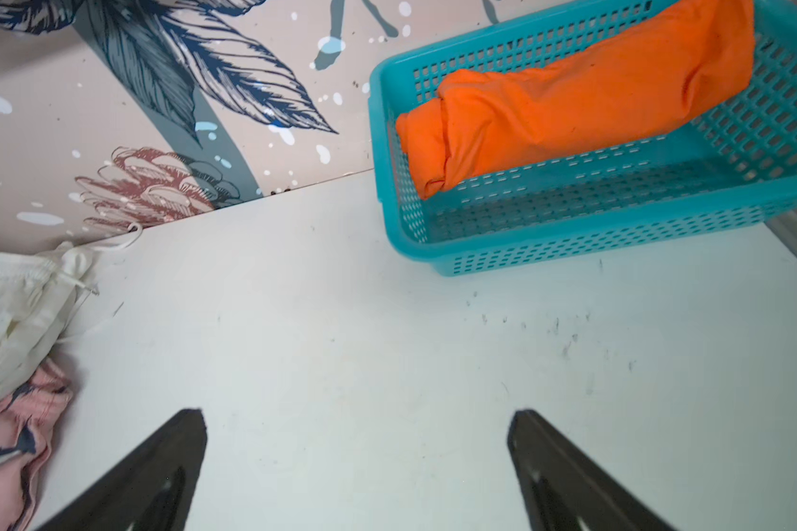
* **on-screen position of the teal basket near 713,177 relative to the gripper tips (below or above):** above
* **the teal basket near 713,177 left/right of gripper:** right
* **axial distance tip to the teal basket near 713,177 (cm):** 25
